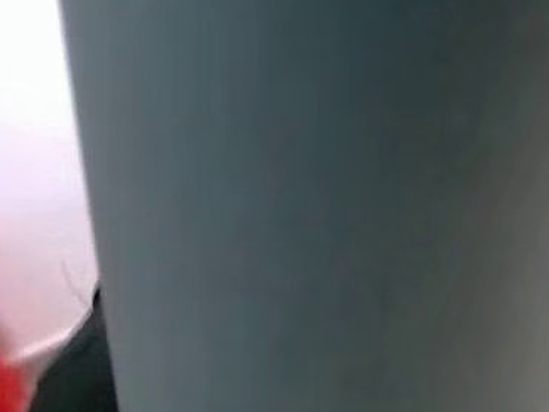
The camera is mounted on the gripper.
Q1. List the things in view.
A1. large grey surface, pale background, dark object, red patch

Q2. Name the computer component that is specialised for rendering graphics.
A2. The GPU (graphics processing unit)

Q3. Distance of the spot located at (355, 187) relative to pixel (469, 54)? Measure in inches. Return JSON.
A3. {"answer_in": 0.5}

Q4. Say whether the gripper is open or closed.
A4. The gripper's fingers can't be made out in this photo, so its state can't be determined.

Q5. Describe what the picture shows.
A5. A blurry, smooth grey surface fills most of the view, with a strip of pale background, a dark shape and a bit of red along the left side.

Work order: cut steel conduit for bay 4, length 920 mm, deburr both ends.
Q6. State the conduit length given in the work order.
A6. 920 mm

